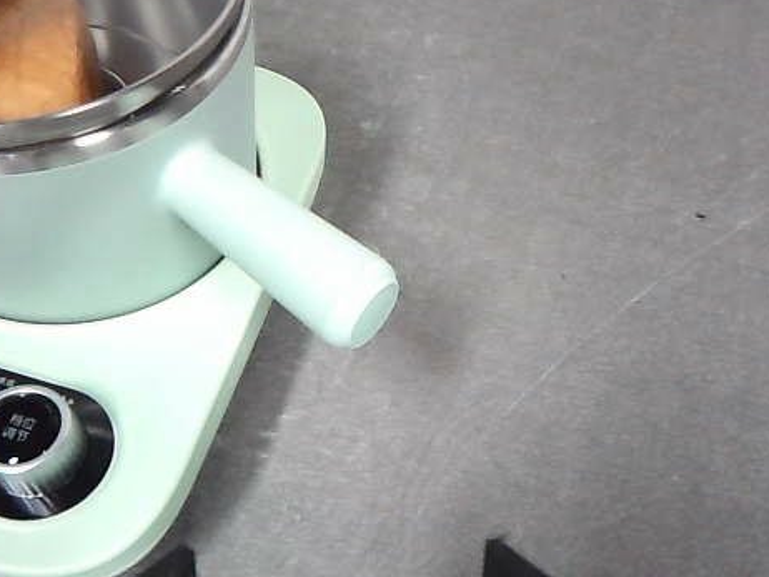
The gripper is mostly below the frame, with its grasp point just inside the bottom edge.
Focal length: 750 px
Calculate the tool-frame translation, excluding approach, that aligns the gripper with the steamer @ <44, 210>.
left: 0.094 m and up: 0.039 m
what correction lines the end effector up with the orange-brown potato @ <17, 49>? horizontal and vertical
left: 0.103 m and up: 0.086 m
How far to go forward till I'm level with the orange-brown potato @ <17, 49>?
0.160 m
